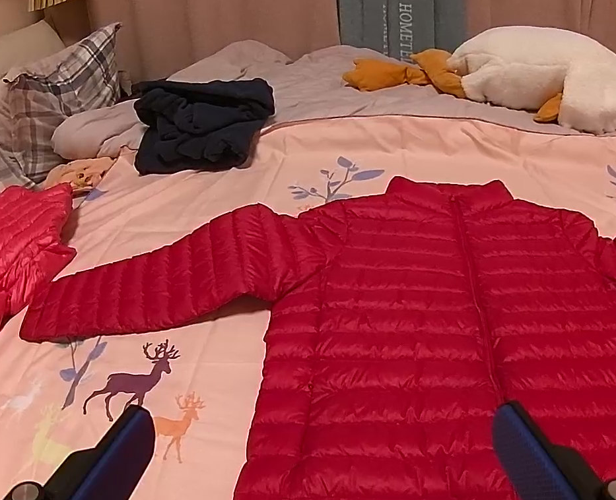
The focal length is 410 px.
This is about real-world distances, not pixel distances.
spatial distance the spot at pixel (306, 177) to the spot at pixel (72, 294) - 44.8 cm.
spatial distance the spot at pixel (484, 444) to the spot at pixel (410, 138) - 63.9 cm.
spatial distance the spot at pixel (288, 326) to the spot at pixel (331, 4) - 130.1 cm.
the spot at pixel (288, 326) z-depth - 41.0 cm.
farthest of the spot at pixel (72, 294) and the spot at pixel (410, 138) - The spot at pixel (410, 138).
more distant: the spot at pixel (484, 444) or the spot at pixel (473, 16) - The spot at pixel (473, 16).
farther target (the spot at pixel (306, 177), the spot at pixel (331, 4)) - The spot at pixel (331, 4).
